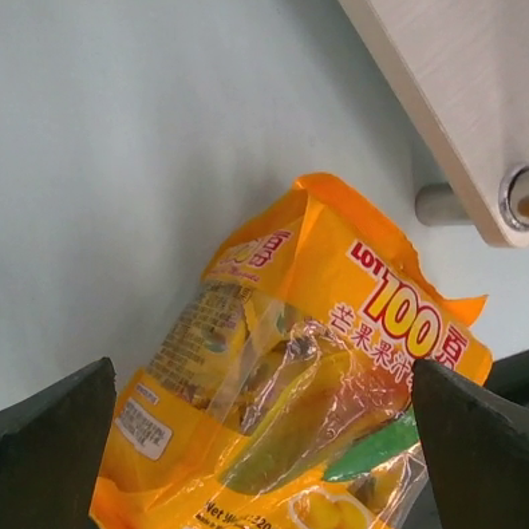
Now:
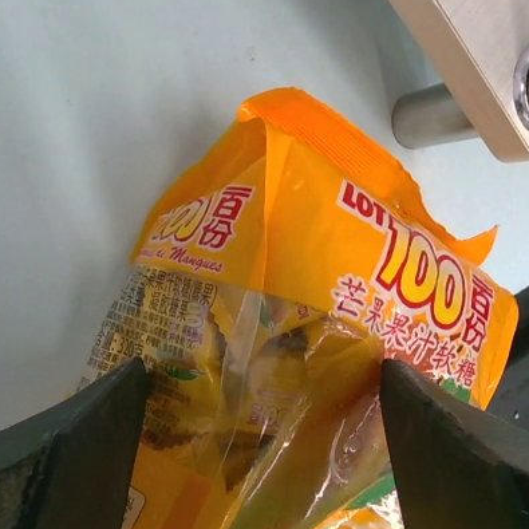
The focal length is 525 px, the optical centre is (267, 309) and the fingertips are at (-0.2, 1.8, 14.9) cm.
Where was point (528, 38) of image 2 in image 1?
[514, 159]
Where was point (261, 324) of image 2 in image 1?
[279, 325]
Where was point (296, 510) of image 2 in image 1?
[285, 464]
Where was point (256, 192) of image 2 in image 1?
[293, 235]
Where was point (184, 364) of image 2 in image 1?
[217, 341]
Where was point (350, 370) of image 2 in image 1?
[336, 370]
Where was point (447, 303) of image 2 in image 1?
[419, 340]
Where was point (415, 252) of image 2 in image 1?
[399, 298]
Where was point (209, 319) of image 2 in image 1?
[241, 312]
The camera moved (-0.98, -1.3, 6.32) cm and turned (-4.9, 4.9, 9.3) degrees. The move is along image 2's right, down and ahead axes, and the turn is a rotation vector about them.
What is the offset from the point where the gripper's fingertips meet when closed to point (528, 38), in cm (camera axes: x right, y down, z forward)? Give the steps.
Match in image 1: (514, 159)
Lens distortion: small
Without the rotation = (514, 159) rotated by (4.9, -4.9, -9.3) degrees = (437, 81)
Disparity in x = 437 - 528 = -91 px
Pixels from centre = 437 - 267 = 170 px
Depth = (focal length * move right - pixels from centre * move ahead) / disparity = (525 * (-0.98) - 170 * 6.32) / (-91) = (-514.5 - 1074.4) / (-91) = -1588.9 / (-91) = 17.5 cm
Right of the camera ≈ 8.9 cm
Down from the camera ≈ -9.2 cm
From the fingertips = (right, down, depth) - fingertips = (8.9, -9.2, 17.5) - (-0.2, 1.8, 14.9) = (9.1, -11.0, 2.6) cm
Between the fingers? no
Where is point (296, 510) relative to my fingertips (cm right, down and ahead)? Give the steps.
Match in image 1: (285, 464)
Lens distortion: small
Without the rotation = (285, 464) rotated by (4.9, -4.9, -9.3) degrees = (261, 415)
Disparity in y = 415 - 510 = -95 px
Pixels from centre = 415 - 309 = 106 px
Depth = (focal length * move down - pixels from centre * move ahead) / disparity = (525 * (-1.3) - 106 * 6.32) / (-95) = (-682.5 - 669.92) / (-95) = -1352.42 / (-95) = 14.2 cm
Right of the camera = (x - centre x) * depth / focal length = (296 - 267) * 14.2 / 525 = 0.8 cm
Down from the camera = (y - centre y) * depth / focal length = (510 - 309) * 14.2 / 525 = 5.4 cm
From the fingertips = (right, down, depth) - fingertips = (0.8, 5.4, 14.2) - (-0.2, 1.8, 14.9) = (1.0, 3.6, -0.7) cm
Between the fingers? maybe
